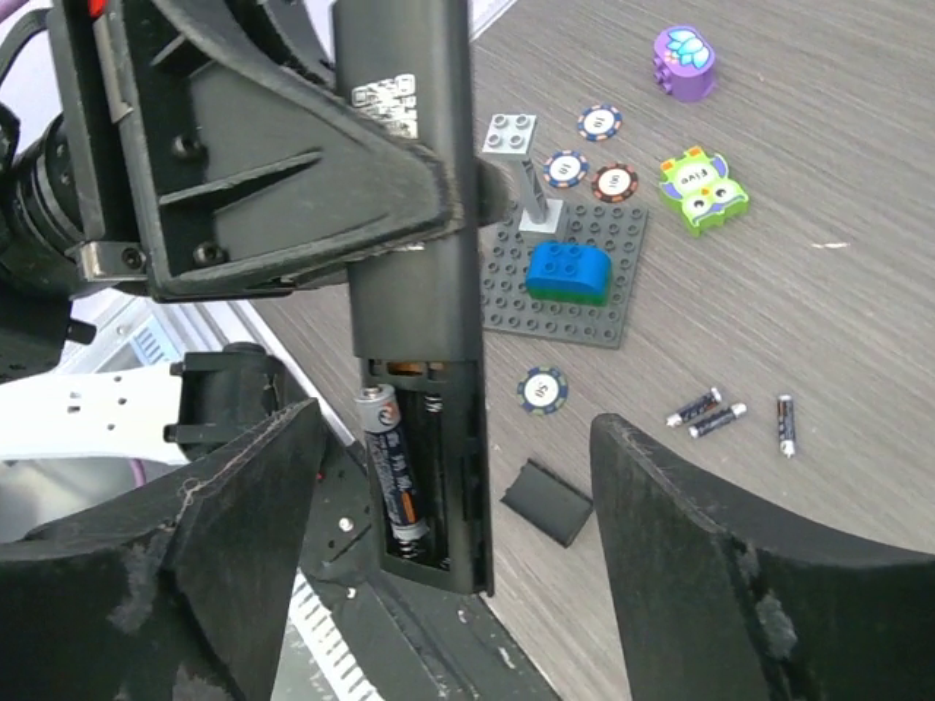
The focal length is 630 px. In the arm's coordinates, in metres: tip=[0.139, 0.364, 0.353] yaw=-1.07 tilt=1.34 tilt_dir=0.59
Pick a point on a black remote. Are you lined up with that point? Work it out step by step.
Black remote: at (415, 301)
Where the gripper would land, going straight down: (457, 428)
Offset right in the picture ~ -0.005 m
Offset up in the picture ~ 0.027 m
Picture right, in the arm's axes = (cos(yaw), sin(yaw)) = (cos(-1.07), sin(-1.07)) = (0.480, -0.877)
Picture up, in the arm's axes = (-sin(yaw), cos(yaw)) = (0.877, 0.480)
Move = offset right * picture right + offset up * picture up = -0.005 * (0.480, -0.877) + 0.027 * (0.877, 0.480) = (0.021, 0.017) m
Goal = tip + move = (0.139, 0.364) + (0.021, 0.017) = (0.160, 0.381) m
Distance to move = sqrt(0.021**2 + 0.017**2) = 0.027 m
Lined up (within 0.02 m)? 0.027 >= 0.02, so no
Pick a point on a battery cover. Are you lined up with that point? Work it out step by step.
Battery cover: at (547, 501)
Where the gripper would land, going straight down: (457, 428)
Offset right in the picture ~ -0.056 m (measured parallel to the ground, though from here the point appears right of the landing spot)
Offset up in the picture ~ 0.052 m (measured parallel to the ground, though from here the point appears below the landing spot)
Picture right, in the arm's axes = (cos(yaw), sin(yaw)) = (cos(-1.07), sin(-1.07)) = (0.480, -0.877)
Picture up, in the arm's axes = (-sin(yaw), cos(yaw)) = (0.877, 0.480)
Move = offset right * picture right + offset up * picture up = -0.056 * (0.480, -0.877) + 0.052 * (0.877, 0.480) = (0.019, 0.074) m
Goal = tip + move = (0.139, 0.364) + (0.019, 0.074) = (0.158, 0.438) m
Distance to move = sqrt(0.019**2 + 0.074**2) = 0.076 m
Lined up (within 0.02 m)? 0.076 >= 0.02, so no
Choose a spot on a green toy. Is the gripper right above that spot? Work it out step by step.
Green toy: at (704, 190)
Where the gripper would land, going straight down: (457, 428)
Offset right in the picture ~ 0.090 m
Offset up in the picture ~ 0.287 m
Picture right, in the arm's axes = (cos(yaw), sin(yaw)) = (cos(-1.07), sin(-1.07)) = (0.480, -0.877)
Picture up, in the arm's axes = (-sin(yaw), cos(yaw)) = (0.877, 0.480)
Move = offset right * picture right + offset up * picture up = 0.090 * (0.480, -0.877) + 0.287 * (0.877, 0.480) = (0.295, 0.059) m
Goal = tip + move = (0.139, 0.364) + (0.295, 0.059) = (0.434, 0.423) m
Distance to move = sqrt(0.295**2 + 0.059**2) = 0.301 m
Lined up (within 0.02 m)? 0.301 >= 0.02, so no
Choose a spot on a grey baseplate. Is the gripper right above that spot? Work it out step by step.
Grey baseplate: at (604, 314)
Where the gripper would land, going straight down: (457, 428)
Offset right in the picture ~ 0.000 m
Offset up in the picture ~ 0.195 m
Picture right, in the arm's axes = (cos(yaw), sin(yaw)) = (cos(-1.07), sin(-1.07)) = (0.480, -0.877)
Picture up, in the arm's axes = (-sin(yaw), cos(yaw)) = (0.877, 0.480)
Move = offset right * picture right + offset up * picture up = 0.000 * (0.480, -0.877) + 0.195 * (0.877, 0.480) = (0.171, 0.094) m
Goal = tip + move = (0.139, 0.364) + (0.171, 0.094) = (0.310, 0.458) m
Distance to move = sqrt(0.171**2 + 0.094**2) = 0.195 m
Lined up (within 0.02 m)? 0.195 >= 0.02, so no
